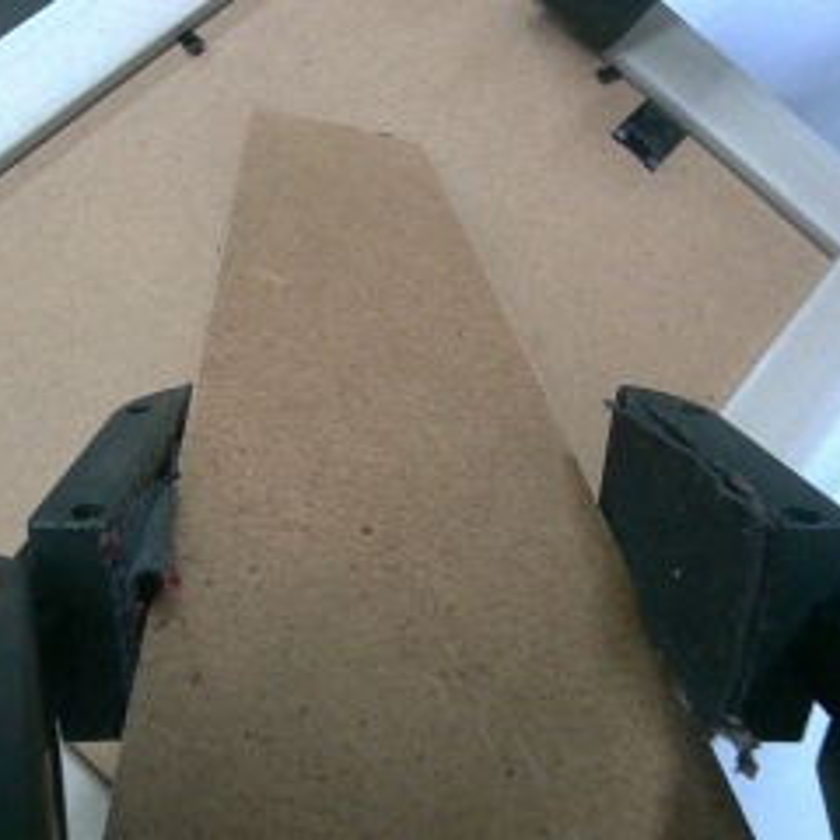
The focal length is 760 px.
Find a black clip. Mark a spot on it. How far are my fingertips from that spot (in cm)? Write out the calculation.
Where the fingertips would meet: pixel (370, 387), depth ≈ 10.8 cm
Black clip: pixel (649, 134), depth ≈ 19.4 cm
Forward = object depth - fingertip depth = 19.4 - 10.8 = 8.6 cm
Right of the fingertips ≈ 7.6 cm
Down from the fingertips ≈ -6.9 cm
Total distance = √(forward² + right² + down²) = √(8.6² + 7.6² + (-6.9)²) = 13.4 cm
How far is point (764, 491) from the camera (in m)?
0.073
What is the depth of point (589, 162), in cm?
18.8
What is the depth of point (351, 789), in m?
0.062
